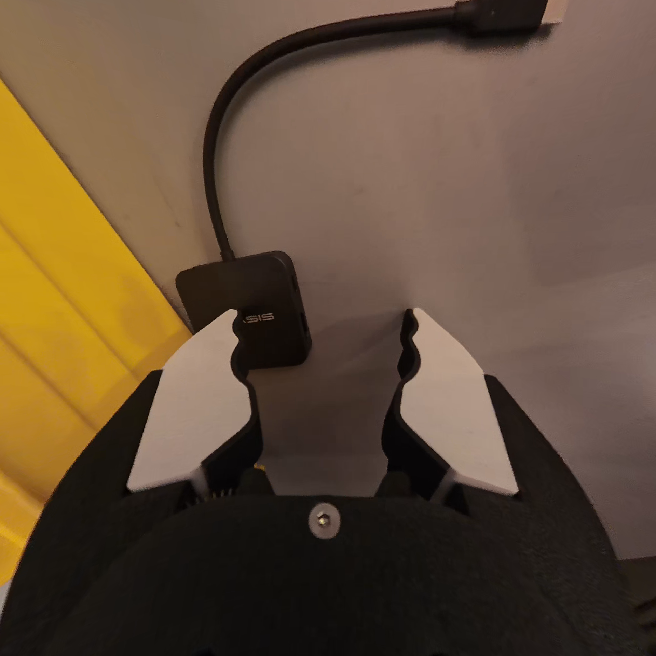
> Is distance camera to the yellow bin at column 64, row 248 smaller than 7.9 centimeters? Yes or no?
no
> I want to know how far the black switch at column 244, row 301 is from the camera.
13.9 centimeters
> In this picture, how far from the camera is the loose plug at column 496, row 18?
8.9 centimeters
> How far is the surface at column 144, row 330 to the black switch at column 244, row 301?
4.9 centimeters
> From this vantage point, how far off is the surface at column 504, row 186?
11.5 centimeters
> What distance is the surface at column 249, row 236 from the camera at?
13.9 centimeters
